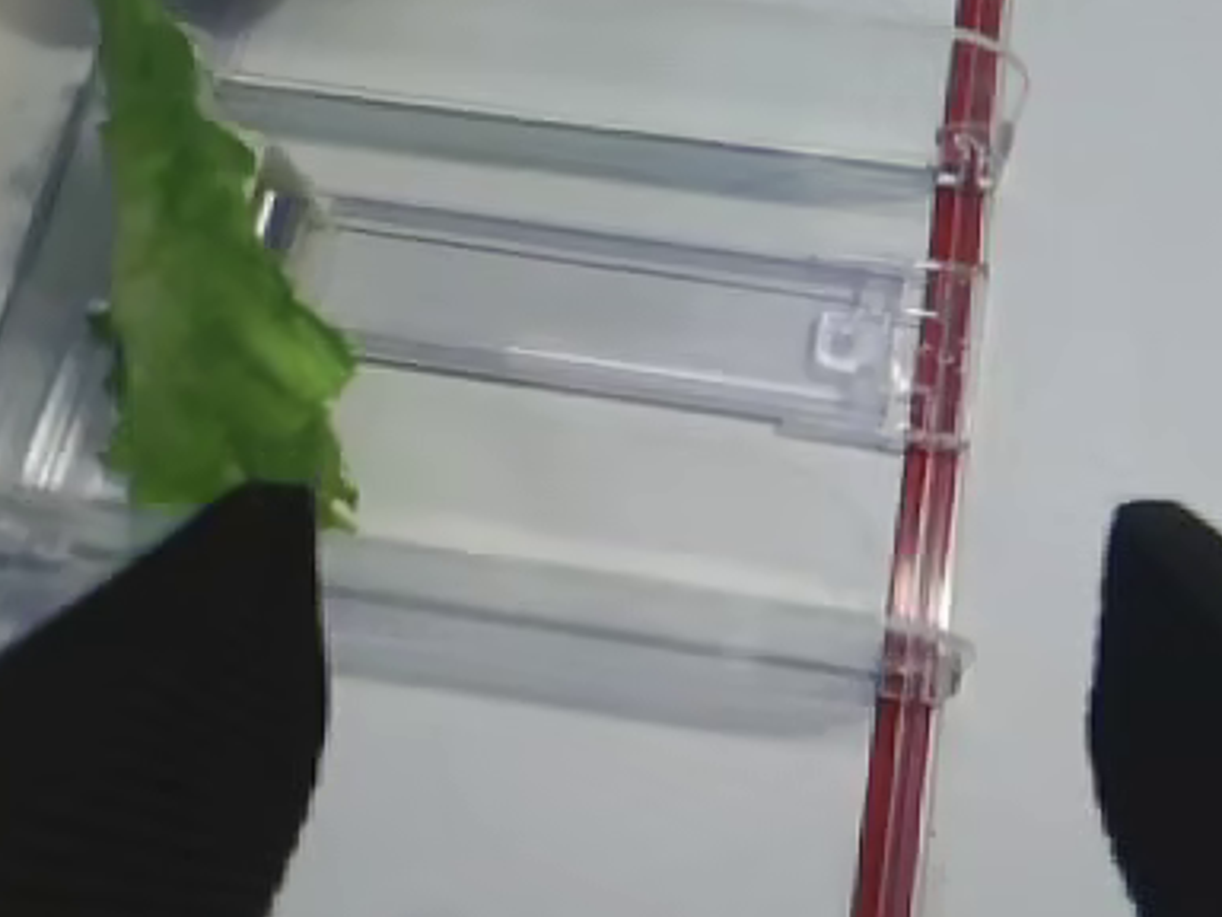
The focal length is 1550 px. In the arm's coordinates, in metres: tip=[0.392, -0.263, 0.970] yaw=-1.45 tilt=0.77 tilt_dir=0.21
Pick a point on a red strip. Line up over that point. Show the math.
Red strip: at (924, 546)
Spot straight below the gripper: (803, 745)
Error right in the image ≈ 0.023 m
Error up in the image ≈ 0.035 m
Image right, in the arm's axes = (cos(yaw), sin(yaw)) = (cos(-1.45), sin(-1.45)) = (0.121, -0.993)
Image up, in the arm's axes = (-sin(yaw), cos(yaw)) = (0.993, 0.121)
Move = error right · image right + error up · image up = 0.023 · (0.121, -0.993) + 0.035 · (0.993, 0.121) = (0.038, -0.019) m
Goal = tip + move = (0.392, -0.263) + (0.038, -0.019) = (0.430, -0.282) m
Length of the move = √(0.038² + (-0.019)²) = 0.042 m
Lined up already (within 0.02 m)? 0.042 ≥ 0.02, so no
